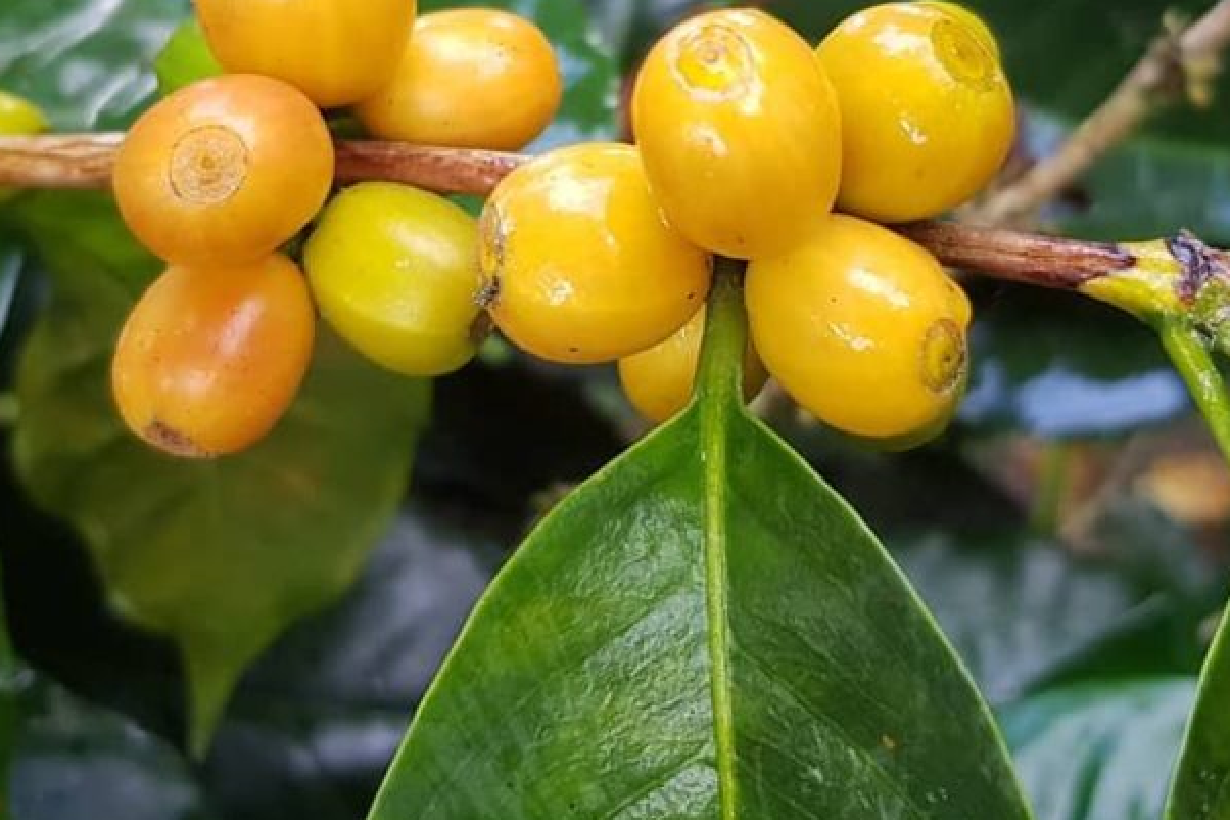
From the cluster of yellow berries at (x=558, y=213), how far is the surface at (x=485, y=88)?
0.8 inches.
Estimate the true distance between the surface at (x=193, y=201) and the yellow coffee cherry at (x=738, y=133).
1.4 inches.
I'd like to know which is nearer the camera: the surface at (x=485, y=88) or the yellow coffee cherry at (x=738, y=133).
The yellow coffee cherry at (x=738, y=133).
